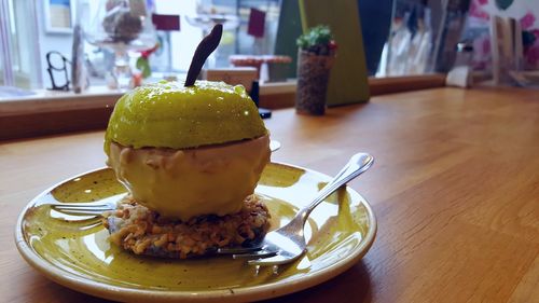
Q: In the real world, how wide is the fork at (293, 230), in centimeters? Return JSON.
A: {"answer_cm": 2}
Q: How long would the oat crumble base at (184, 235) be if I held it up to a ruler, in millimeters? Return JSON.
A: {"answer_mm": 85}
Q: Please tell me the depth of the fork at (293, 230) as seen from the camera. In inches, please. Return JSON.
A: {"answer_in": 15}
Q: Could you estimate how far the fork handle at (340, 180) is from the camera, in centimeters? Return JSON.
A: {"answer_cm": 42}
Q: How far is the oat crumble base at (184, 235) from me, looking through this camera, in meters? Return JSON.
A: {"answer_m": 0.35}
